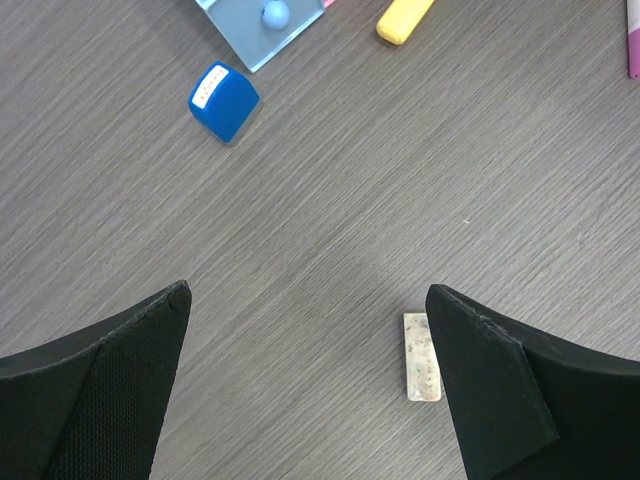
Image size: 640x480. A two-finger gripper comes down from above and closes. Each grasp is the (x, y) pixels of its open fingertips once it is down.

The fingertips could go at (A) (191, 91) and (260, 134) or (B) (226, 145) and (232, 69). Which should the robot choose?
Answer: A

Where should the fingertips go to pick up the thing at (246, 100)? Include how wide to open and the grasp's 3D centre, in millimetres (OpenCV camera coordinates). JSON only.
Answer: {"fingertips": [[173, 126], [286, 83]], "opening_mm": 87, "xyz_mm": [-65, -96, 277]}

